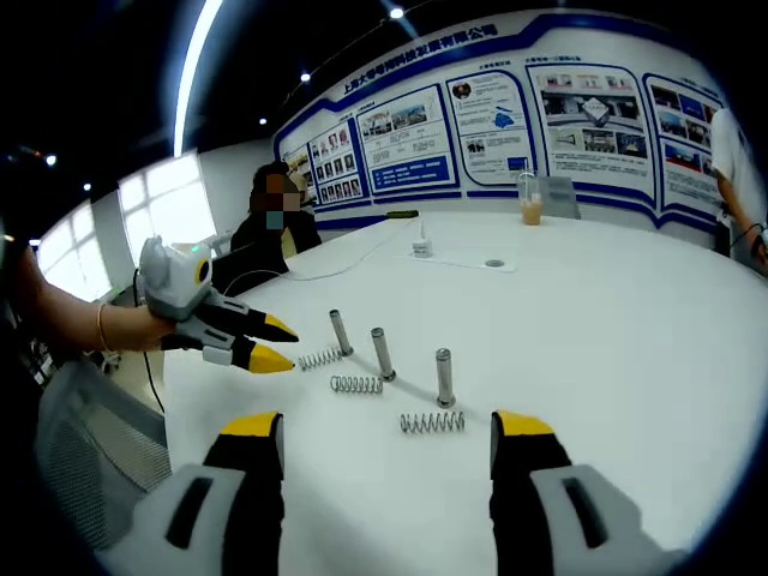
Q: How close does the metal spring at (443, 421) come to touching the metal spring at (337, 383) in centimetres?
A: 3.9 cm
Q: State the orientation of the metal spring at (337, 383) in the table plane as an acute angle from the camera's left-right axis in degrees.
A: 10°
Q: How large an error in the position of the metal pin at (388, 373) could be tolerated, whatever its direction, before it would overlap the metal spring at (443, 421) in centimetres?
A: 4.9 cm
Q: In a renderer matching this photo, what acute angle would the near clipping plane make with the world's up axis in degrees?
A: 23°
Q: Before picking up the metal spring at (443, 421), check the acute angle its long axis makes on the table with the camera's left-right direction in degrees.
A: 8°
